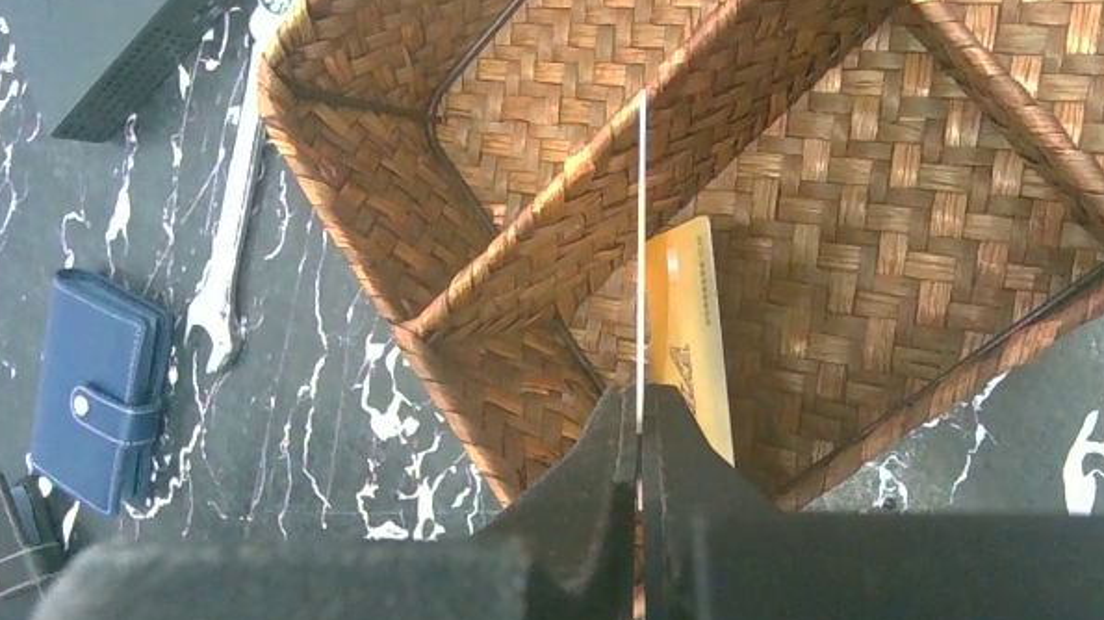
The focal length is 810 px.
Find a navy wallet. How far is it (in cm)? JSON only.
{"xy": [110, 327], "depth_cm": 37.1}
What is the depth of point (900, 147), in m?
0.233
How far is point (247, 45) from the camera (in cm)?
34.7
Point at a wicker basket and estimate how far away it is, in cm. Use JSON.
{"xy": [934, 132], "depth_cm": 22.8}
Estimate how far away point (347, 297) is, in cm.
33.1
